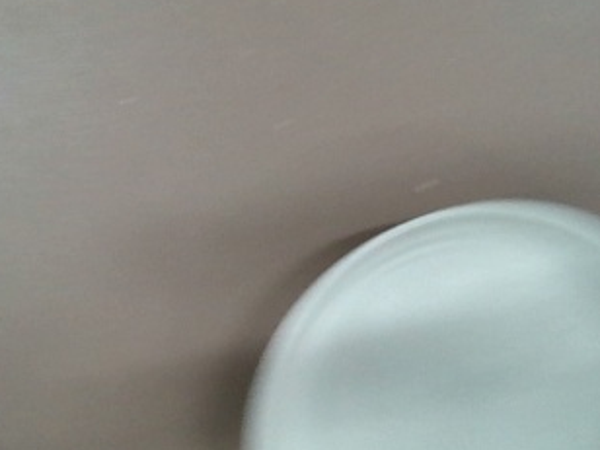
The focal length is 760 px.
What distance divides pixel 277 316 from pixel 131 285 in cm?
6.3

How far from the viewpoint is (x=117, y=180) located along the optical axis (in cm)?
30.8

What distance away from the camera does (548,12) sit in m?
0.318

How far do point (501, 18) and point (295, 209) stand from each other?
116 mm

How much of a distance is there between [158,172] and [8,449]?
0.135 meters

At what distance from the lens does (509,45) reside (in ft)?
1.041

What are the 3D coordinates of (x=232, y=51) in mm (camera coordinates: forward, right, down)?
(307, -28, -71)

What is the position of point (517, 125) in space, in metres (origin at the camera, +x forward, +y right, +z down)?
(0.321, 0.091, -0.042)

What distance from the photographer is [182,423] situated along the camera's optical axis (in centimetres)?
32.1

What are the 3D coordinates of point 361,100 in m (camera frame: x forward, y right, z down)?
(0.314, 0.025, -0.051)

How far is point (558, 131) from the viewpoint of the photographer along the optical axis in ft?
1.060

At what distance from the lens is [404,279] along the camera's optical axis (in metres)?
0.310

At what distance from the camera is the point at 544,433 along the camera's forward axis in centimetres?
33.1

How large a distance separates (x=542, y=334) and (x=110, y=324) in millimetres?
184

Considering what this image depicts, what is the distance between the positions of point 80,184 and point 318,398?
0.130 m

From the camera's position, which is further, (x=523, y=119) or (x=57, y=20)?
(x=523, y=119)

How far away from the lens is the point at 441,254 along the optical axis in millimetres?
312

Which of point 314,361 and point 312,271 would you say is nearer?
point 314,361

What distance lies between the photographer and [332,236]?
1.045 ft

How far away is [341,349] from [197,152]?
9.9 cm
